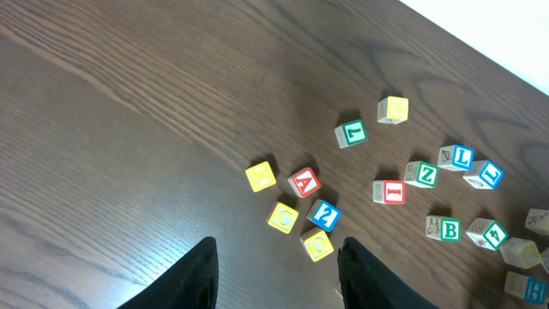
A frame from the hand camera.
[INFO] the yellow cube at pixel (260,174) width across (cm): 3.0
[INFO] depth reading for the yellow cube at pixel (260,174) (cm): 34.8
